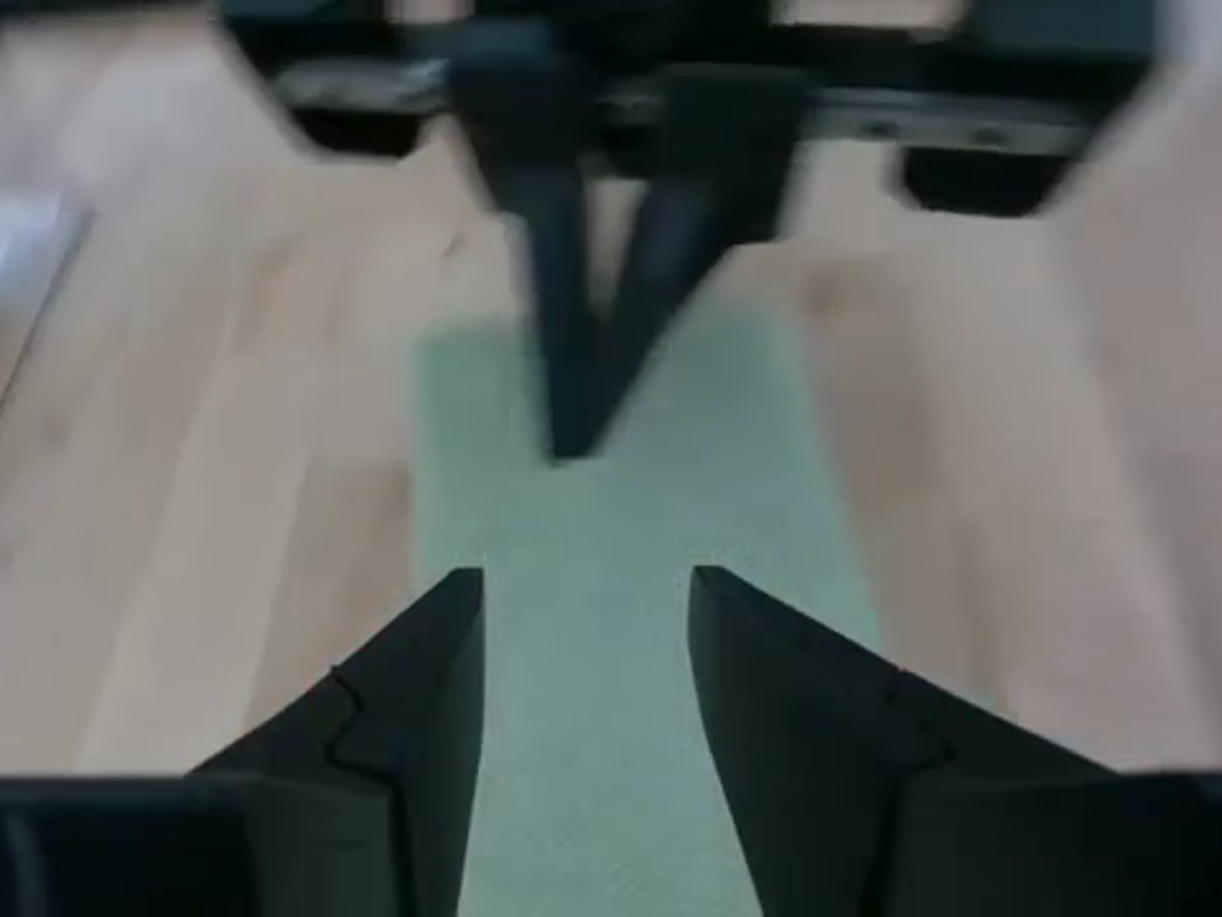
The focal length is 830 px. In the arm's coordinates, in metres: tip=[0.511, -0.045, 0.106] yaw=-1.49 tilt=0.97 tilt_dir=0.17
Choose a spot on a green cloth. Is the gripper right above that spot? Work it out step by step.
Green cloth: at (602, 836)
Where the gripper would land: (620, 800)
Error right in the image ≈ -0.005 m
Error up in the image ≈ -0.009 m
Image right, in the arm's axes = (cos(yaw), sin(yaw)) = (cos(-1.49), sin(-1.49)) = (0.081, -0.997)
Image up, in the arm's axes = (-sin(yaw), cos(yaw)) = (0.997, 0.081)
Move = error right × image right + error up × image up = -0.005 × (0.081, -0.997) + (-0.009) × (0.997, 0.081) = (-0.009, 0.004) m
Target = tip + move = (0.511, -0.045) + (-0.009, 0.004) = (0.502, -0.041) m
Distance to move = √((-0.009)² + 0.004²) = 0.010 m
Lined up (within 0.02 m)? 0.010 < 0.02, so yes
